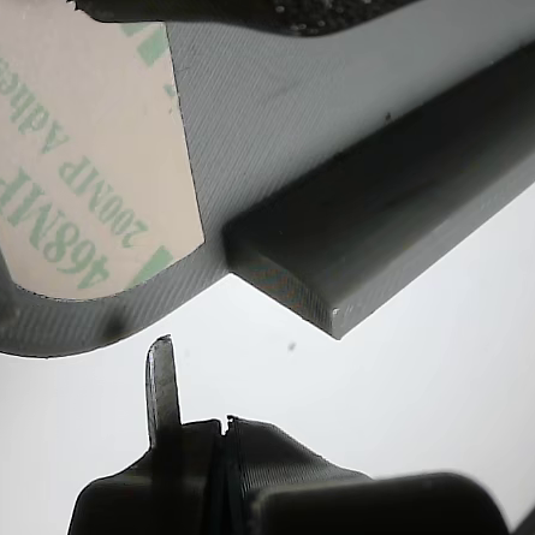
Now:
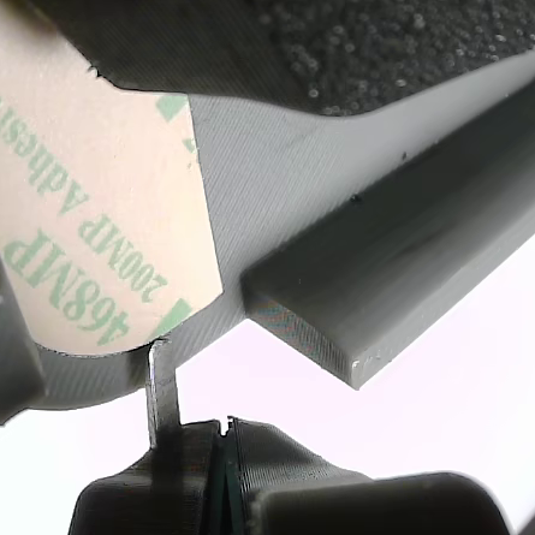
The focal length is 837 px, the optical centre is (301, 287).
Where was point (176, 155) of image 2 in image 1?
[156, 100]
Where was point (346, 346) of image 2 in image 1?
[327, 294]
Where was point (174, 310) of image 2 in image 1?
[155, 258]
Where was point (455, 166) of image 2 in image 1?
[439, 126]
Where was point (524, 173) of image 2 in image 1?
[509, 134]
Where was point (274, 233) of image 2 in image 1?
[257, 186]
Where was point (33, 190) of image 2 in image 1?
[14, 128]
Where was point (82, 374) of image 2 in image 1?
[62, 320]
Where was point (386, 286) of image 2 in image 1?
[368, 237]
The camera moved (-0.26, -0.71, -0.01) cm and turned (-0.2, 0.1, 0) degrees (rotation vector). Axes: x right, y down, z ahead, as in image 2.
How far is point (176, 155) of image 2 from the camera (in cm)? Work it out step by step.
Match in image 1: (156, 100)
Lens distortion: too large to triangulate
Depth by eye ≈ 9.5 cm
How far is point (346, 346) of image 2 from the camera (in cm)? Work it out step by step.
Match in image 1: (327, 294)
Lens distortion: small
Corrected for the turn = (327, 294) rotated by (0.2, -0.1, 0) degrees = (326, 291)
Disparity in y = 291 − 346 = -55 px
Pixels from centre = 291 − 287 = 4 px
Depth = (focal length × move down − pixels from centre × move ahead) / disparity = (837 × (-0.71) − 4 × (-0.01)) / (-55) = (-594.27 − (-0.04)) / (-55) = -594.23 / (-55) = 10.8 cm
